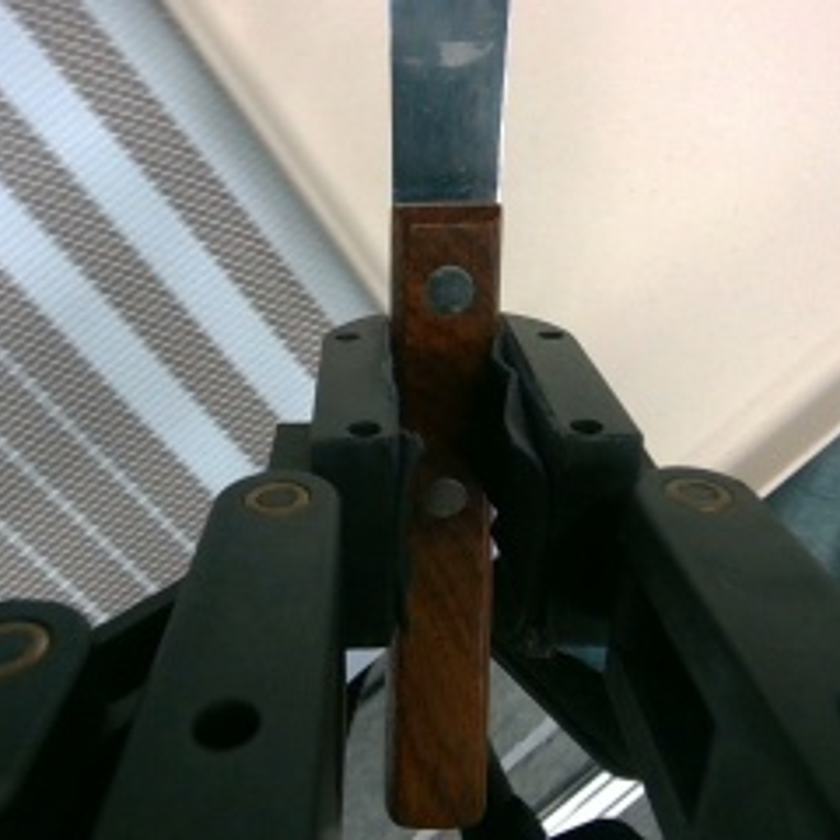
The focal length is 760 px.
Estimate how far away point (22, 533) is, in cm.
15.9
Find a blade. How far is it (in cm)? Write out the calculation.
Pixel: (446, 127)
Edges: (393, 101), (502, 101)
Size in the image = 502 - 393 = 109 px
True size ≈ 1.3 cm
Depth = focal length × true size / size in the image = 760 × 1.3 / 109 = 9.1 cm
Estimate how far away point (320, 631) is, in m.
0.059
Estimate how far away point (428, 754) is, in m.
0.103
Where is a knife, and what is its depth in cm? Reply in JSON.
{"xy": [446, 33], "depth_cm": 8.8}
